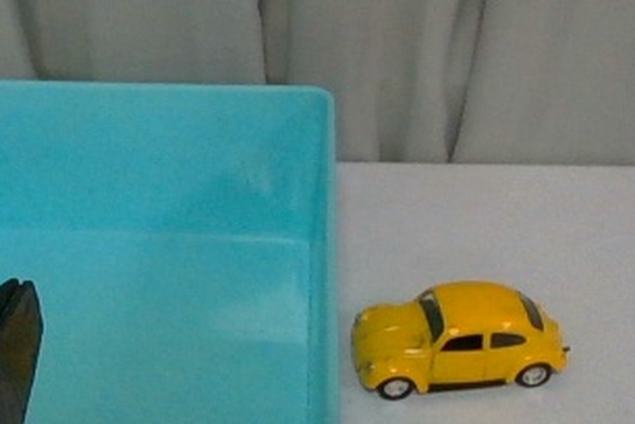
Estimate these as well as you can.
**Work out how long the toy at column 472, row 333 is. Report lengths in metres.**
0.103

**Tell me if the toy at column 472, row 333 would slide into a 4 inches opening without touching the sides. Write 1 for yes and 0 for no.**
1

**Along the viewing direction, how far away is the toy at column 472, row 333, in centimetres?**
38.7

